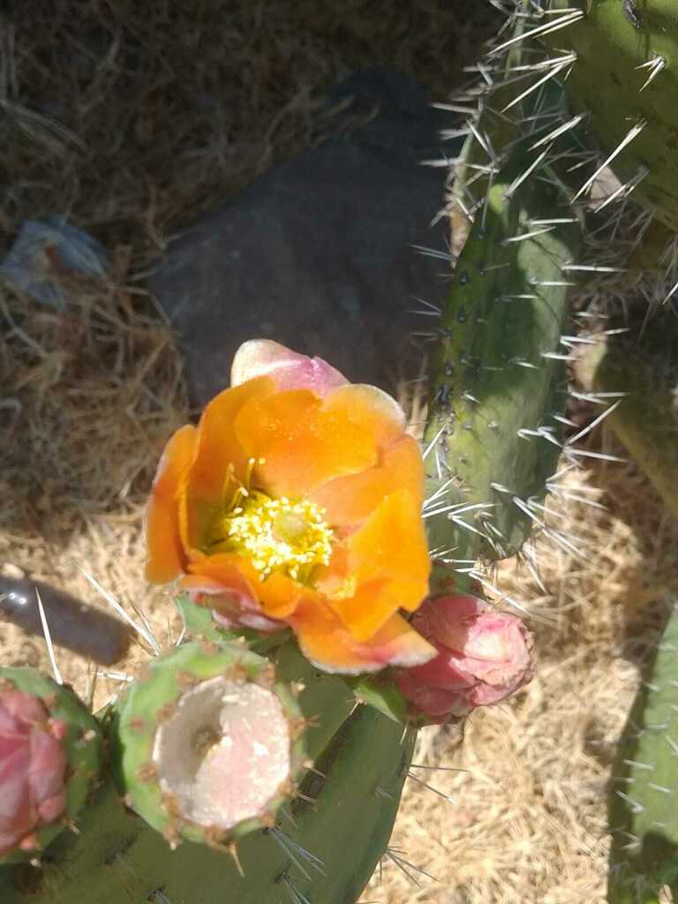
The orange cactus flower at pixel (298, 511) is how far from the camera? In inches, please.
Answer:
12.6 in
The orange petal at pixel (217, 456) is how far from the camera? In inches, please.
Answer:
12.2 in
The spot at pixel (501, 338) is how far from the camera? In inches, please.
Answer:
16.9 in
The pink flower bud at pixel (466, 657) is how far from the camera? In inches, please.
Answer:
12.3 in
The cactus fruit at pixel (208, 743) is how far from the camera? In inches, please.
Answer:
11.2 in
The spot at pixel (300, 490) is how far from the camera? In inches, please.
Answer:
12.9 in
